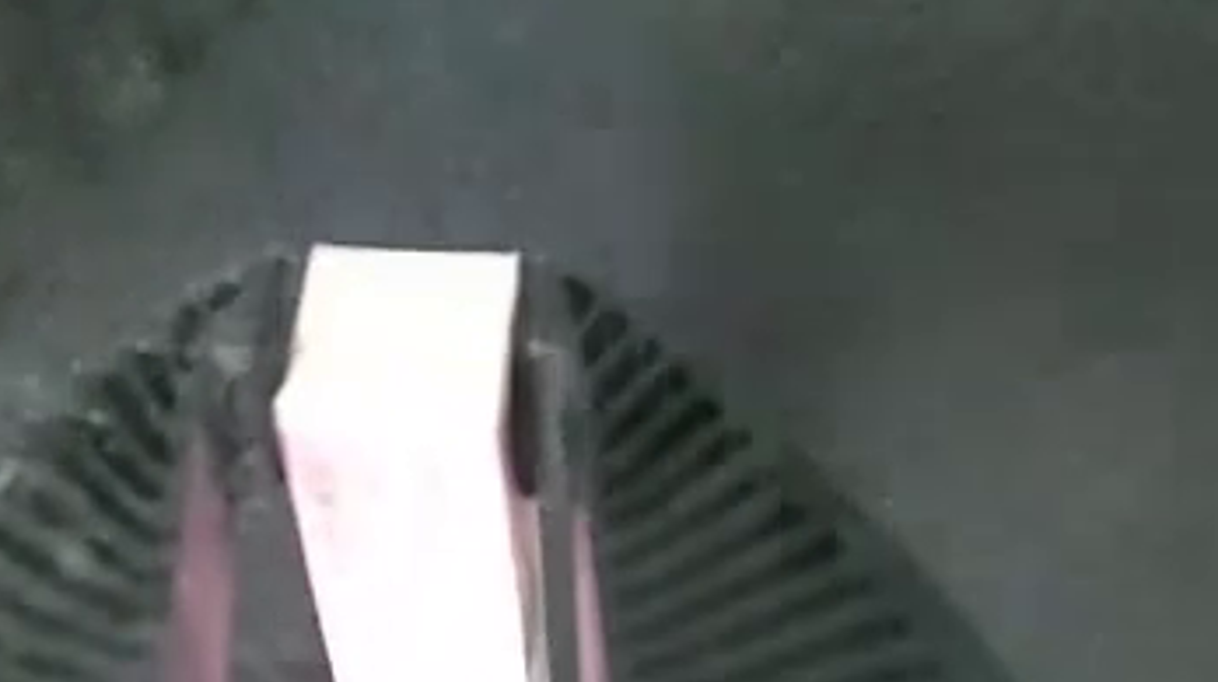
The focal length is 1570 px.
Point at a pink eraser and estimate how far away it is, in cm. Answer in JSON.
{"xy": [418, 533], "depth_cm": 12.7}
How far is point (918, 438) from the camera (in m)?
0.19
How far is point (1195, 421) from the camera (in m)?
0.18
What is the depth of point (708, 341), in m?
0.18
